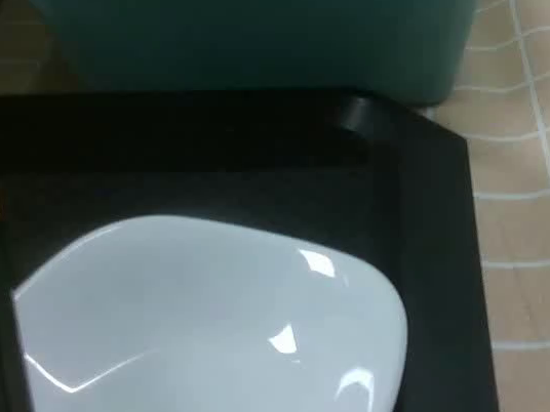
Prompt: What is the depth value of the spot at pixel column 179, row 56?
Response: approximately 16.2 inches

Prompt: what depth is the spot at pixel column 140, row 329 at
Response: approximately 12.2 inches

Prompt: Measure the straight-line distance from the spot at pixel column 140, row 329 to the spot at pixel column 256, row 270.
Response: approximately 1.7 inches

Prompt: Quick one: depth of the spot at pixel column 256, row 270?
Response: approximately 11.9 inches

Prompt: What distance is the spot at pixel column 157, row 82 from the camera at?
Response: approximately 16.8 inches

